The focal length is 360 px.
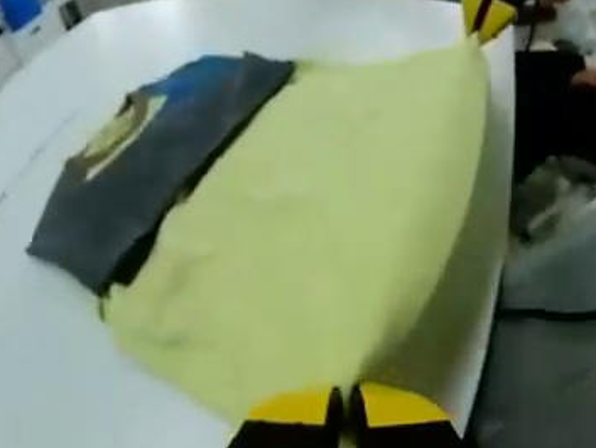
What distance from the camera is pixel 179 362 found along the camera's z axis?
208mm

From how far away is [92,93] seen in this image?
1.547ft

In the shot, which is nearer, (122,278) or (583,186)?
(122,278)

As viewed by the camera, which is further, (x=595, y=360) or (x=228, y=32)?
(x=228, y=32)

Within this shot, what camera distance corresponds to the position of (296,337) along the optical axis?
0.204 m

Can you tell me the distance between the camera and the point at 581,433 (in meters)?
0.107

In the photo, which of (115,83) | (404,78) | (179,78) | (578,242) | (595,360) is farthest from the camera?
(115,83)

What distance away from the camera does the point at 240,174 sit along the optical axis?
11.67 inches

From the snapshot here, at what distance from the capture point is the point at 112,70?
51.1 cm

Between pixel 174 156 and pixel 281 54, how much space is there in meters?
0.201

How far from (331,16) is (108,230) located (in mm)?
438

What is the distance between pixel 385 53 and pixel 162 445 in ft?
1.459

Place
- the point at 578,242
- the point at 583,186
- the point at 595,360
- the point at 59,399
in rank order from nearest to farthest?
the point at 595,360, the point at 578,242, the point at 59,399, the point at 583,186

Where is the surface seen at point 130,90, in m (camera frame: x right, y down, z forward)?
(-0.240, -0.185, 0.442)

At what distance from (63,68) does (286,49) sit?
0.544 m

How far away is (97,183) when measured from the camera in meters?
0.323

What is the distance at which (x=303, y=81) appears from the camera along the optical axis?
36.9 centimetres

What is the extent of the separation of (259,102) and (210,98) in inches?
2.44

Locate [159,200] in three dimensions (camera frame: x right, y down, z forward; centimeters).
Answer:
(-11.9, -2.0, 29.0)

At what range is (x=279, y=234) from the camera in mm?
254

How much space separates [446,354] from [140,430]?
197 millimetres

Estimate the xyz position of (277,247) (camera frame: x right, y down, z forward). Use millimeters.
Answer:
(-14, 16, 247)

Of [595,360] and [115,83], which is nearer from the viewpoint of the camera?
[595,360]
